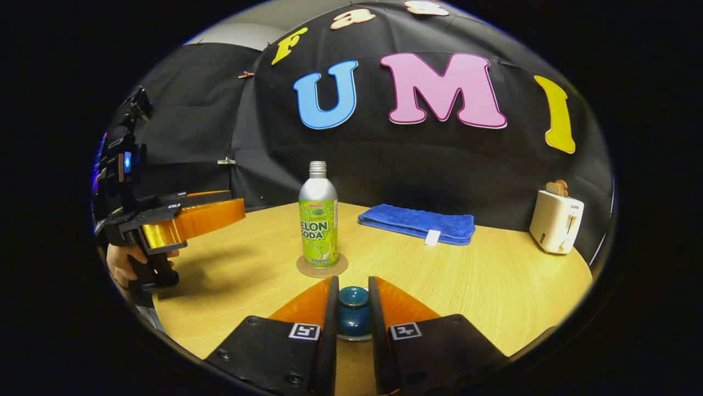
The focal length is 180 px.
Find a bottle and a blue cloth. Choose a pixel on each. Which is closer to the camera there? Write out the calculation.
Bottle: pixel (316, 198), depth ≈ 24.8 cm
Blue cloth: pixel (411, 221), depth ≈ 47.3 cm
Compare the depths: 24.8 < 47.3
Closer to the camera: bottle
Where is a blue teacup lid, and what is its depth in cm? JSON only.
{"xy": [352, 295], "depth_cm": 11.1}
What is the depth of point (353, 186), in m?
0.681
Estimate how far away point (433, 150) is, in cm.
47.0
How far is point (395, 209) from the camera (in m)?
0.594
